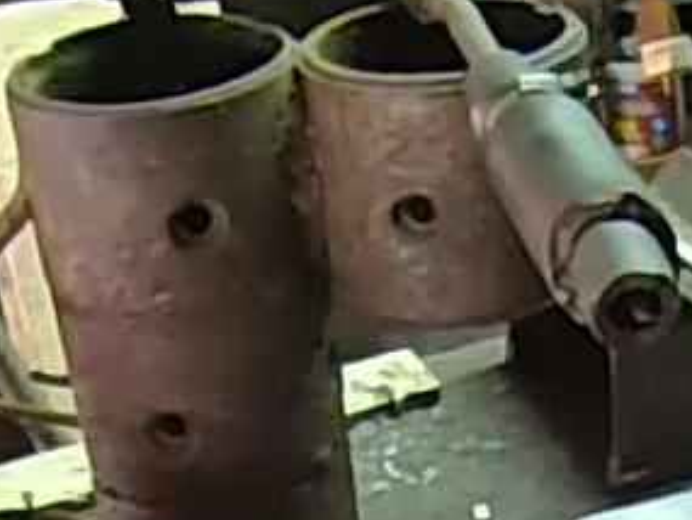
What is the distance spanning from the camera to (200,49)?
0.523 m

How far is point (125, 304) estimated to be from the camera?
48.1 cm

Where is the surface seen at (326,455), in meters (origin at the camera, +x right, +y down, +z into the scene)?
(-0.006, 0.066, 0.528)

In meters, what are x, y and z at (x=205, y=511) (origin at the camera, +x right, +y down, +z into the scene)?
(-0.045, 0.081, 0.511)

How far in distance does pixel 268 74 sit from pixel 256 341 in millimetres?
83

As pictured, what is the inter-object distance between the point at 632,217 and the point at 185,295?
18.4 cm

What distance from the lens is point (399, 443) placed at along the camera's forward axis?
0.693 meters

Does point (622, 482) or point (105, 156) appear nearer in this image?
point (105, 156)

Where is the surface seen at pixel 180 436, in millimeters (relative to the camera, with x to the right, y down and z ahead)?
(-52, 56, 502)

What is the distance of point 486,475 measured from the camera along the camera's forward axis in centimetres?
67.0

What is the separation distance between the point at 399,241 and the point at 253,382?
6.8 centimetres

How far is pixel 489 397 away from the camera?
721 mm

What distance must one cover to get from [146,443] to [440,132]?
14.3 centimetres

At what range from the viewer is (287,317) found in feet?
1.616

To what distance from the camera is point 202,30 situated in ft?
1.720

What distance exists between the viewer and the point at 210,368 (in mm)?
493

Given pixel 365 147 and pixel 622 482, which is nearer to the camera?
pixel 365 147

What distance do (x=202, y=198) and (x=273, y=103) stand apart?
0.036 m

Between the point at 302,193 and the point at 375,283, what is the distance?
36 mm

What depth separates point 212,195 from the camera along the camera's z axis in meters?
0.465
